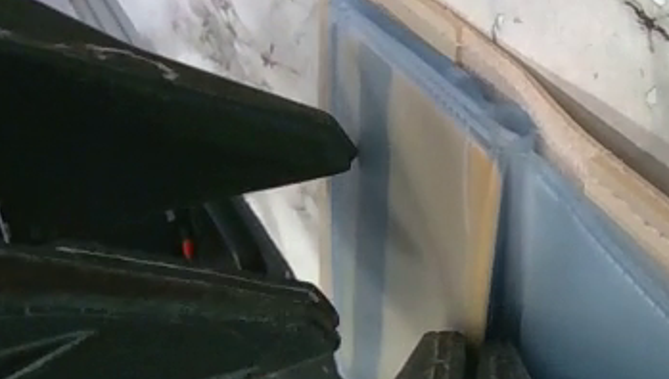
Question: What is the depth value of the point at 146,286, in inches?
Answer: around 5.2in

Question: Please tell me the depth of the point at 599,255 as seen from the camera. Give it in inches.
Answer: around 4.2in

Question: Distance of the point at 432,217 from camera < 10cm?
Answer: no

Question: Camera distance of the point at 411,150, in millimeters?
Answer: around 149mm

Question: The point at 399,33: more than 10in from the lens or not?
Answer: no

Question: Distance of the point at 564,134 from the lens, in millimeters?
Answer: around 114mm

